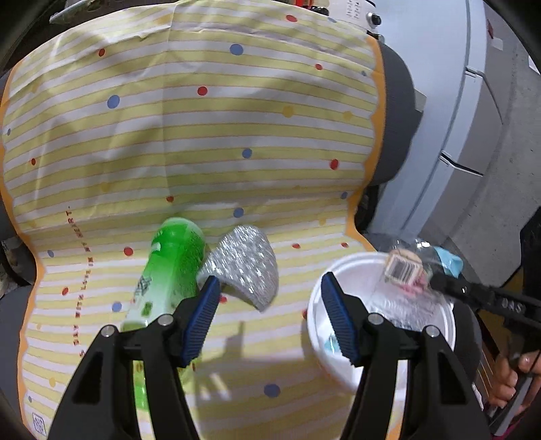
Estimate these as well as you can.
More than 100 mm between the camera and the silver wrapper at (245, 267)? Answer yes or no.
yes
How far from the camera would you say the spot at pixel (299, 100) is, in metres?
about 0.202 m
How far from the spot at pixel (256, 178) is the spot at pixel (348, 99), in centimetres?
about 16.3 cm
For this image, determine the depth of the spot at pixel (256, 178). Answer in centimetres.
about 23.8 cm
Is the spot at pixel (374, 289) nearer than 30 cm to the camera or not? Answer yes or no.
yes
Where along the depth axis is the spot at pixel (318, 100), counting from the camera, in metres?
about 0.211 m
